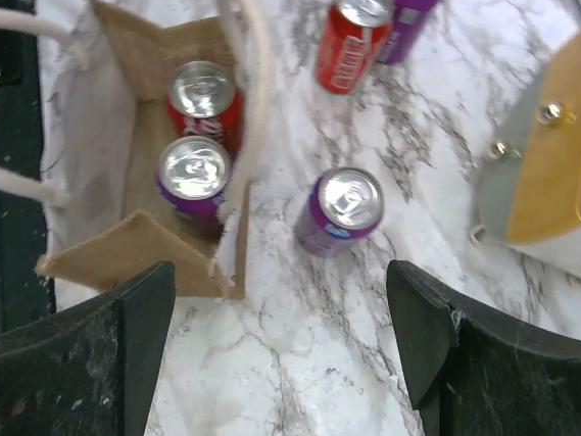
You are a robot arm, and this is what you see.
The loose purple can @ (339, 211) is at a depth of 12.7 in.
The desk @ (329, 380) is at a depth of 15.5 in.
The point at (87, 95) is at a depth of 13.2 in.
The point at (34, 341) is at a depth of 3.1 in.
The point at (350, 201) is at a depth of 12.8 in.
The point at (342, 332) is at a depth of 16.1 in.
